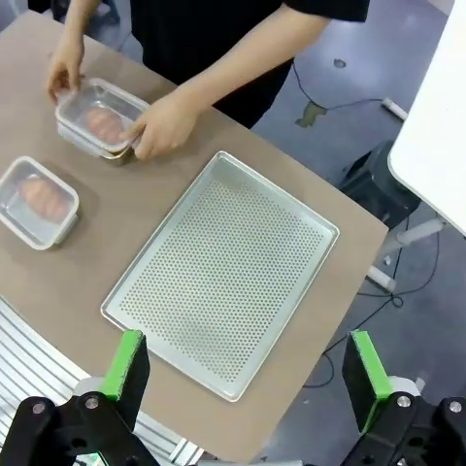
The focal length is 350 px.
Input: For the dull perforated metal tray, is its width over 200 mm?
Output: Yes
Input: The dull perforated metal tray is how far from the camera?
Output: 663 mm
